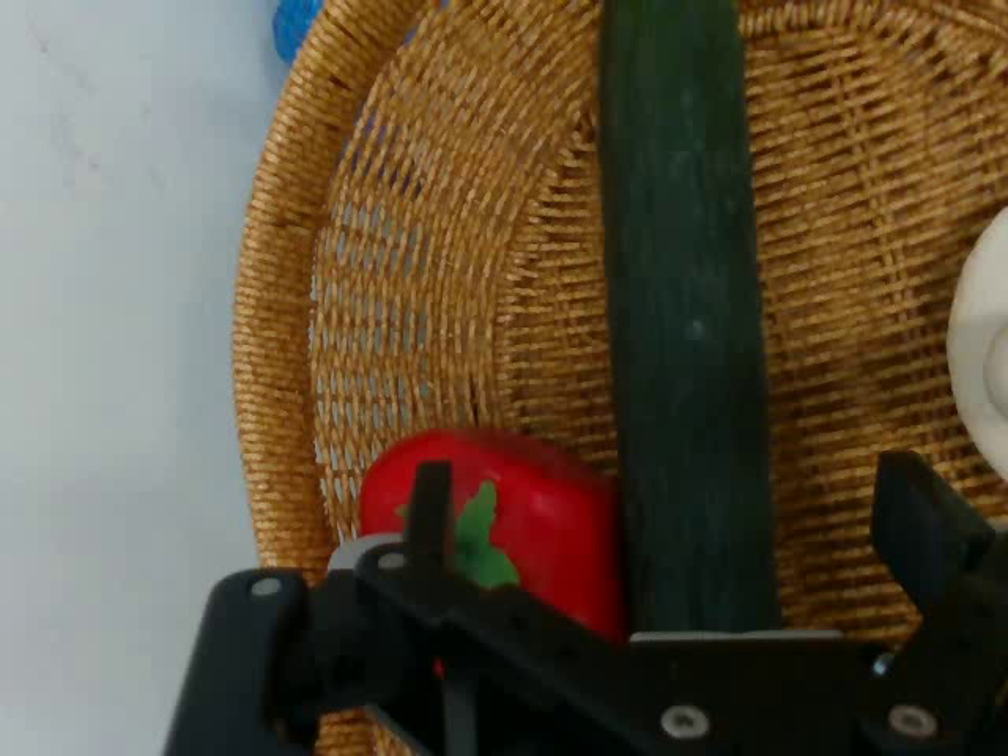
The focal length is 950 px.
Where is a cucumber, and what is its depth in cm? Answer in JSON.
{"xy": [685, 315], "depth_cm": 22.4}
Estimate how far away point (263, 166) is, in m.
0.253
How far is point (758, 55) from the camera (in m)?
0.257
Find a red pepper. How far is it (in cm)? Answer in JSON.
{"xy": [537, 520], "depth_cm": 22.8}
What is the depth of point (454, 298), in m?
0.294
